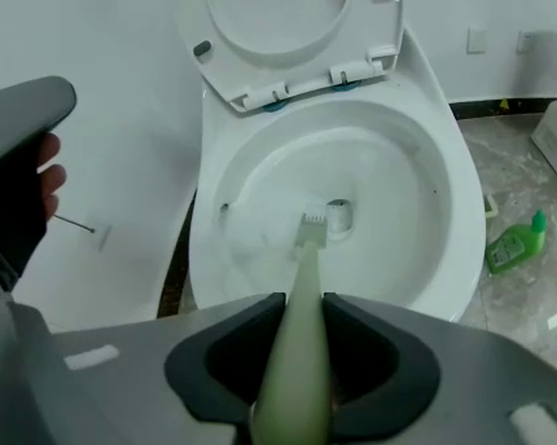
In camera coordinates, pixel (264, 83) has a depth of 30.6 cm.
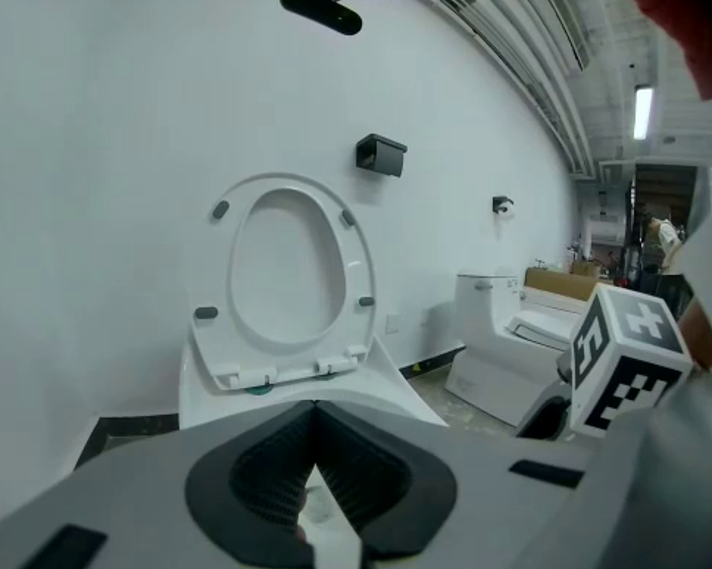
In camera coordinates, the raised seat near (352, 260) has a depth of 47.8 cm.
